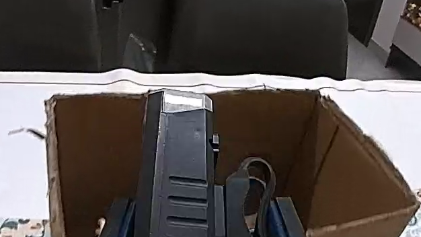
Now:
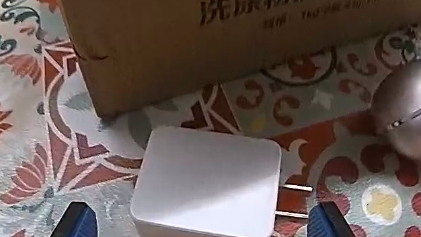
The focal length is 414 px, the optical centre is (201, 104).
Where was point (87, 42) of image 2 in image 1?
out of view
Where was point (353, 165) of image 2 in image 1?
out of view
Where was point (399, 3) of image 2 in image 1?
out of view
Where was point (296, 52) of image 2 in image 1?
out of view
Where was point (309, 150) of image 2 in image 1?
out of view
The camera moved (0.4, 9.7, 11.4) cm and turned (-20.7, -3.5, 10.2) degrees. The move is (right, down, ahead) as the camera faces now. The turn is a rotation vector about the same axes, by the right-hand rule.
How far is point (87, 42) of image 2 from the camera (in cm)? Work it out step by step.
Match in image 1: out of view, so can't triangulate
Depth by eye ~ 15.5 cm
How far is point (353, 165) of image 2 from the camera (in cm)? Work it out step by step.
Match in image 1: out of view, so can't triangulate
Depth by eye ~ 18.0 cm
